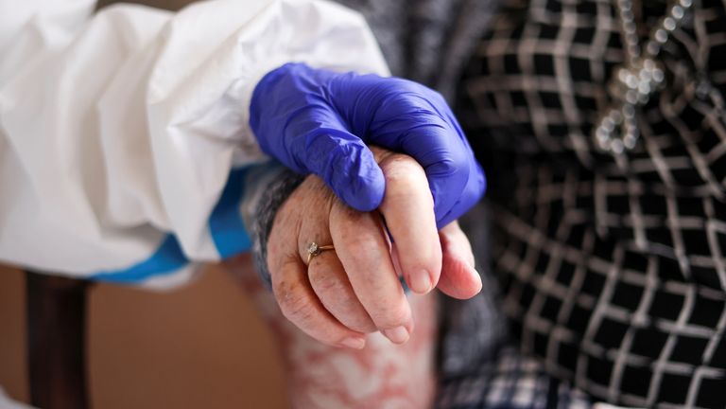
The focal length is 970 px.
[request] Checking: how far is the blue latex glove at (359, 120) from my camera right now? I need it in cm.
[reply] 51.5
